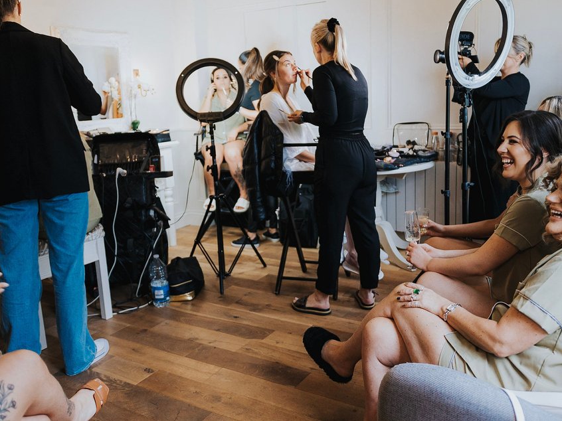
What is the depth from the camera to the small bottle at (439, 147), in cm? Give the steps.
Edge pixels: (438, 130), (438, 160)
Real span parallel to the image plane ≈ 23.1 cm
Apparent span = 160 − 130 = 30 px
Focal length ≈ 540 px
Distance from the camera = focal length × real span / apparent span = 540 × 23.1 / 30 = 415.8 cm
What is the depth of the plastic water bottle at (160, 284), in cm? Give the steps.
Edge pixels: (155, 254), (162, 307)
Real span parallel to the image plane ≈ 32.3 cm
Apparent span = √((162 − 155)² + (307 − 254)²) = 53 px
Distance from the camera = focal length × real span / apparent span = 540 × 32.3 / 53 = 329.1 cm
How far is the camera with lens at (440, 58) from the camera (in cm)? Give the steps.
Edge pixels: (461, 31), (461, 105)
Real span parallel to the image plane ≈ 38.6 cm
Apparent span = 105 − 31 = 74 px
Distance from the camera = focal length × real span / apparent span = 540 × 38.6 / 74 = 281.7 cm
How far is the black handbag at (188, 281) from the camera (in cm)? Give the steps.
Edge pixels: (185, 257), (185, 301)
Real span parallel to the image plane ≈ 27.5 cm
Apparent span = 301 − 257 = 44 px
Distance from the camera = focal length × real span / apparent span = 540 × 27.5 / 44 = 337.5 cm
